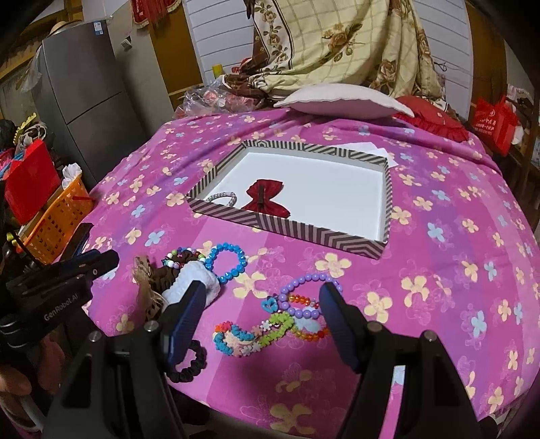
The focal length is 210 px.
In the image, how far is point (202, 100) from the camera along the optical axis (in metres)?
0.89

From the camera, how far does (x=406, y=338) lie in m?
0.06

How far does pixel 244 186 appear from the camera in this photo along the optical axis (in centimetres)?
39.6

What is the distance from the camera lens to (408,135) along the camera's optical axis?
43.4cm

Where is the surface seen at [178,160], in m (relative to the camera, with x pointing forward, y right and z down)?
(0.510, -0.226, -0.192)

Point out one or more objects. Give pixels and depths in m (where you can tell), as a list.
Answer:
- striped tray (287, 233): 0.292 m
- silver bracelet (224, 197)
- red bow (266, 197): 0.349 m

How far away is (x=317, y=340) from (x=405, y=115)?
80.5cm

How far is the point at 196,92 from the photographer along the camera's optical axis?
860mm

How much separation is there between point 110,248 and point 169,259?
0.21 m

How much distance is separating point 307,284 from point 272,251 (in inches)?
2.81

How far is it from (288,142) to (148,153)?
0.56m

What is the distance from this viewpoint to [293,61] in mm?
774

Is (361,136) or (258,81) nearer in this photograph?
(361,136)

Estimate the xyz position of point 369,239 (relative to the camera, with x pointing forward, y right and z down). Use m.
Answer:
(0.225, 0.131, 0.011)

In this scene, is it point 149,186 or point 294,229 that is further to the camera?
point 149,186

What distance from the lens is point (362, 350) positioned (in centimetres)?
6.4

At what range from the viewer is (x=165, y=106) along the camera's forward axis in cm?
136.2

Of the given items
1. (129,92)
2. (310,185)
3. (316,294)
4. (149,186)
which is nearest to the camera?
(316,294)
